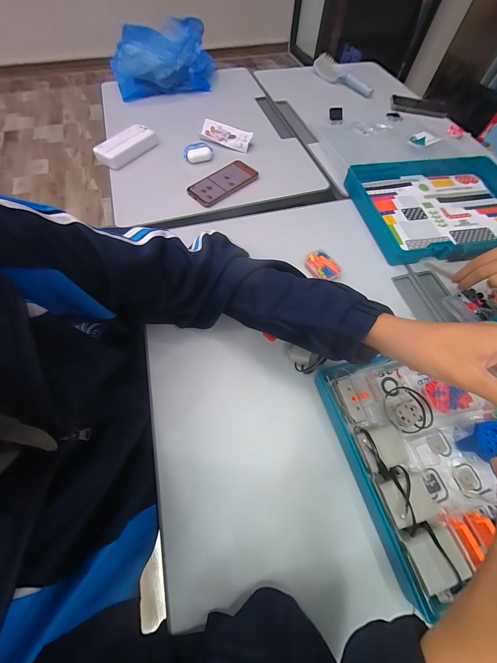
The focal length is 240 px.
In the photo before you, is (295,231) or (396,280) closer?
(396,280)

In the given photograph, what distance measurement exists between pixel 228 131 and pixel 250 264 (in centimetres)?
52.8

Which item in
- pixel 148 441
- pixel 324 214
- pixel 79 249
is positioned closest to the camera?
pixel 79 249

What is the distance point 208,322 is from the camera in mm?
349

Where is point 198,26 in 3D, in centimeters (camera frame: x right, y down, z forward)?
(-14.0, -85.9, 67.2)

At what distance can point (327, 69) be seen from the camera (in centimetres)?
83.3

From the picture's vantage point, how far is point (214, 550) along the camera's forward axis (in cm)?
28.2

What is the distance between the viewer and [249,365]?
381mm

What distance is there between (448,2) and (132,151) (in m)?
1.80

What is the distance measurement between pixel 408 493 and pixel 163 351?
0.37 m

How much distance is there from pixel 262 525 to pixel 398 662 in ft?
0.56

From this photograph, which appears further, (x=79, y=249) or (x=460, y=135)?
(x=460, y=135)

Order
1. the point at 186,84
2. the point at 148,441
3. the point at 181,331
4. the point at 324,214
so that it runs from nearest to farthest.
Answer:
the point at 148,441 < the point at 181,331 < the point at 324,214 < the point at 186,84

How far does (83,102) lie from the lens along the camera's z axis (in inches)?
66.79

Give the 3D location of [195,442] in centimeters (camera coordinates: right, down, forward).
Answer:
(-7.6, 15.9, 34.2)

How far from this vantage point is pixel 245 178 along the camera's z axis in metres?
0.55

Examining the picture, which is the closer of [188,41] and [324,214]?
[324,214]

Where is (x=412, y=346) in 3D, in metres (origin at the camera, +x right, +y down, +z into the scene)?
(0.136, 0.013, 0.198)

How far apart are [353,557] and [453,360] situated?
9.81 inches

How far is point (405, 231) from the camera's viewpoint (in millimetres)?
499

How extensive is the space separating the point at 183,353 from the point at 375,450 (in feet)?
0.97

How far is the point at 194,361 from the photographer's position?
38.4 centimetres

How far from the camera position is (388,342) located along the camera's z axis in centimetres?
20.7
